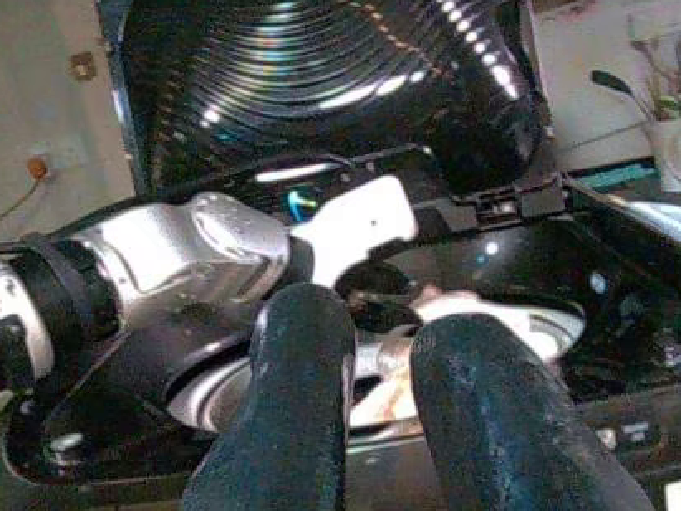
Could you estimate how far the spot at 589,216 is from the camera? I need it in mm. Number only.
692

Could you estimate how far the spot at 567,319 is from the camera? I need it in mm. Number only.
595

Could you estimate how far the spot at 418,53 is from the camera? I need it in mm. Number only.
743

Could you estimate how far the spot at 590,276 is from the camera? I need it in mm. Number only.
645

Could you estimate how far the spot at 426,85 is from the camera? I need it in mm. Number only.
743

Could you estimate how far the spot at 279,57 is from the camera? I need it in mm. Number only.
763

